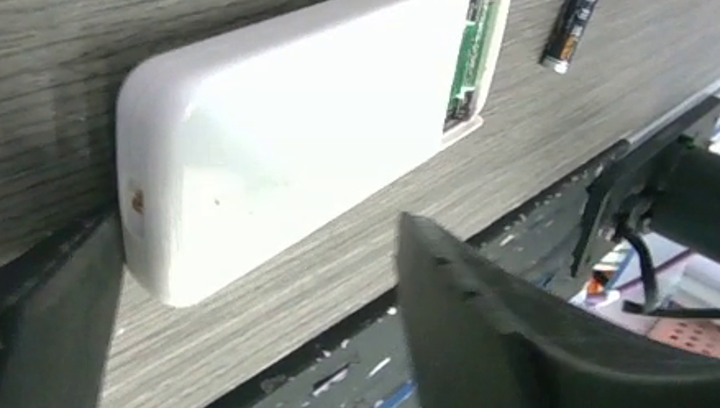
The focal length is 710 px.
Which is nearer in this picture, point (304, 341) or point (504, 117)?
point (304, 341)

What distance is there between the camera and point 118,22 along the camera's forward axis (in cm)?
12.5

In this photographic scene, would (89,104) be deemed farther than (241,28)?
No

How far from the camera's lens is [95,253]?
4.71 inches

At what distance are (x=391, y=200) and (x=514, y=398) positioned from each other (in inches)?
6.46

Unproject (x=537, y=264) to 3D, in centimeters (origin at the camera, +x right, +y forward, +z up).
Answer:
(9.4, 40.2, -3.2)

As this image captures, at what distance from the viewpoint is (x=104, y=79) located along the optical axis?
0.128m

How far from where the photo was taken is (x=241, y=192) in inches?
5.74

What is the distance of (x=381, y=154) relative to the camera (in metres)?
0.187

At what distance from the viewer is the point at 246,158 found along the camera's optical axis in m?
0.142

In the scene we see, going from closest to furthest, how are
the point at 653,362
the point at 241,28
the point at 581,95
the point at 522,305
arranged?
the point at 653,362, the point at 522,305, the point at 241,28, the point at 581,95

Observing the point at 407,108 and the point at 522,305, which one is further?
the point at 407,108

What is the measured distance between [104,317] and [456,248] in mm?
64

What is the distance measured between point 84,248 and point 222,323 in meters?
0.090

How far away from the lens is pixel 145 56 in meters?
0.133

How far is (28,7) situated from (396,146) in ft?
0.344

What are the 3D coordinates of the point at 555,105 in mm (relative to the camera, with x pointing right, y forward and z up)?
(83, 316, 43)

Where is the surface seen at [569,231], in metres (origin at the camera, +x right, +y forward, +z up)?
(0.117, 0.421, -0.015)

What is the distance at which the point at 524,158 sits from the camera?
0.316 meters

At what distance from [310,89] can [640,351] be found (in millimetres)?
91

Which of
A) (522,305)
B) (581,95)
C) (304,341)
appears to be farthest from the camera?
(581,95)

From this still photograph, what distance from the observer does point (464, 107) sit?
0.219 metres

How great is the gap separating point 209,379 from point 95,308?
0.091m
